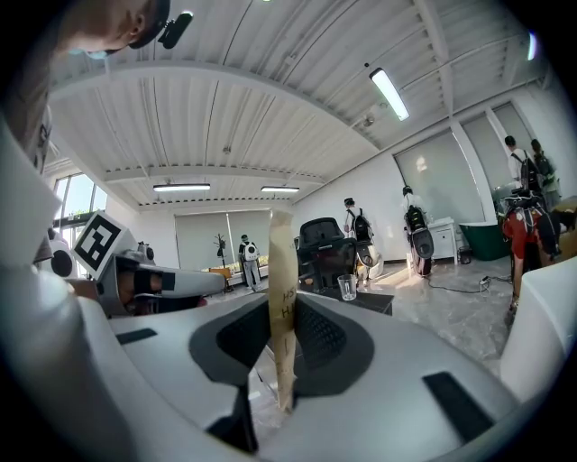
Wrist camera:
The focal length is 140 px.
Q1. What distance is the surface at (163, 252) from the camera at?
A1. Approximately 317.8 centimeters.

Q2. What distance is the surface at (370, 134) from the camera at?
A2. Approximately 233.0 centimeters.

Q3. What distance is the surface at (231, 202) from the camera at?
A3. Approximately 439.1 centimeters.

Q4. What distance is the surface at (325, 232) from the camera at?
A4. Approximately 91.9 centimeters.

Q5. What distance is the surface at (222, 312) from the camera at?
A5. Approximately 6.6 centimeters.

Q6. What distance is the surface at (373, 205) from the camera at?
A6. Approximately 318.6 centimeters.

